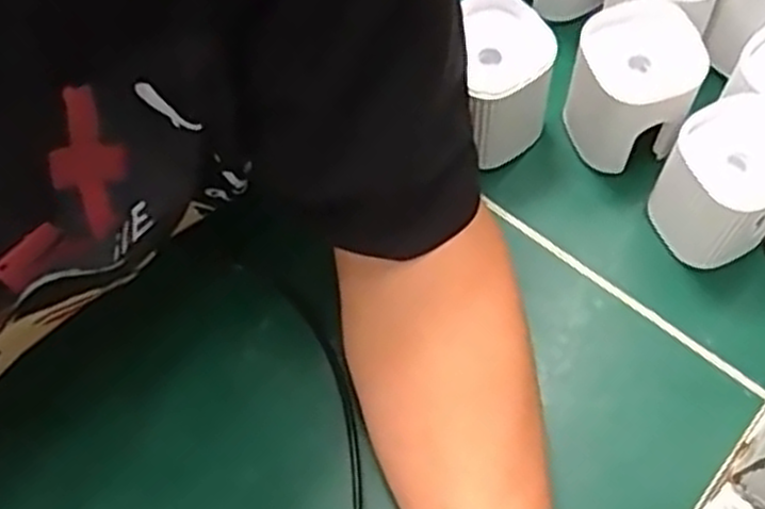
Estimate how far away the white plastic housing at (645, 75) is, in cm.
40.6
